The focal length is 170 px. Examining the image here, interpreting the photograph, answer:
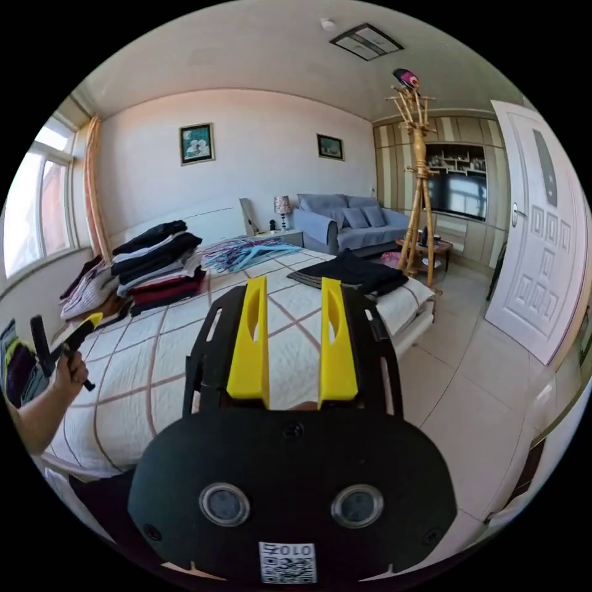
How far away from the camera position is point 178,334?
1.342 feet

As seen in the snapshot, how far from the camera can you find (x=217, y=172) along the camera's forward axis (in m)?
1.72

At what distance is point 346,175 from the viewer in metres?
2.54

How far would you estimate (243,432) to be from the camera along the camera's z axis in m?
0.04

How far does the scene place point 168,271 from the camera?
52.4cm

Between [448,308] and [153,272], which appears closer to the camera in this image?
[153,272]

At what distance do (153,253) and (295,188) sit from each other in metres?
2.43

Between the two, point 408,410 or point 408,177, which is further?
point 408,177

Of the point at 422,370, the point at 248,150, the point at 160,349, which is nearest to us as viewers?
the point at 160,349

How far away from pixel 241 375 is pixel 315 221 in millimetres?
2121

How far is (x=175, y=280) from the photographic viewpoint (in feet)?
1.85

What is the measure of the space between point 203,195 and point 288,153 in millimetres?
1374

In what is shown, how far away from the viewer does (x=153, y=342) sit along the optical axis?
0.38 meters

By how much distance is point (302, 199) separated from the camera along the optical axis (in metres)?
2.23

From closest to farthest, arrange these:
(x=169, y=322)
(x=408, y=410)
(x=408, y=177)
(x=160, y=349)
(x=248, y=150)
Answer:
(x=160, y=349) < (x=169, y=322) < (x=408, y=410) < (x=248, y=150) < (x=408, y=177)

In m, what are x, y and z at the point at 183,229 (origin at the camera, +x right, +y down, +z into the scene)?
(-0.474, -0.306, 0.592)

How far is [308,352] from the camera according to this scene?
13.07 inches

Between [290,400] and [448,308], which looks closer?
[290,400]

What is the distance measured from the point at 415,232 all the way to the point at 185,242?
4.533 ft

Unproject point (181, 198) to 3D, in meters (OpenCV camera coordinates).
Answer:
(-1.441, -1.307, 1.633)

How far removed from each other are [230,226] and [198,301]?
6.056 feet

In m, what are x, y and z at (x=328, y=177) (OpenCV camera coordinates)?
(0.526, -2.096, 2.424)

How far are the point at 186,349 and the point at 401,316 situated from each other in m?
0.55
